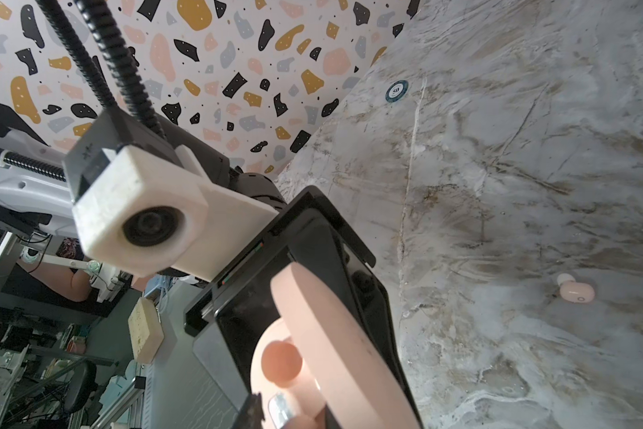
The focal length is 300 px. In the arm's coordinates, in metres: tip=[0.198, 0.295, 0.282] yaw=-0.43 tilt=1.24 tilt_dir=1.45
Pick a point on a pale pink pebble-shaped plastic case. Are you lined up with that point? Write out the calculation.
Pale pink pebble-shaped plastic case: pixel (364, 397)
Spot straight below the gripper: (291, 408)
Error right in the picture ≈ 0.033 m
Error up in the picture ≈ -0.002 m
Picture right, in the arm's axes = (cos(yaw), sin(yaw)) = (cos(-0.43), sin(-0.43)) = (0.909, -0.417)
Picture up, in the arm's axes = (-sin(yaw), cos(yaw)) = (0.417, 0.909)
Move = error right × picture right + error up × picture up = 0.033 × (0.909, -0.417) + (-0.002) × (0.417, 0.909) = (0.029, -0.016) m
New position = tip + move = (0.198, 0.295) + (0.029, -0.016) = (0.227, 0.279) m
Length of the move = √(0.029² + (-0.016)²) = 0.033 m
Lined up (within 0.02 m)? 0.033 ≥ 0.02, so no
